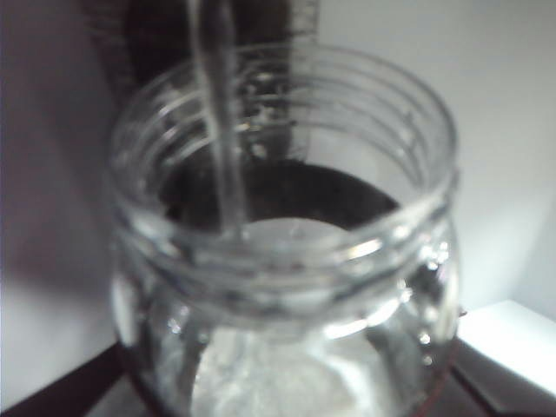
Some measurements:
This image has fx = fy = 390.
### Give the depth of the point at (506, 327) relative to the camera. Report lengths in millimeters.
216 mm

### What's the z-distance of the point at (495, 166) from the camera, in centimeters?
17.5 cm

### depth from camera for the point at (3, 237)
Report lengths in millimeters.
125 mm

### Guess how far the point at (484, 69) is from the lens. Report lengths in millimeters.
150 mm

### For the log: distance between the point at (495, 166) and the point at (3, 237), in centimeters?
19.1 cm

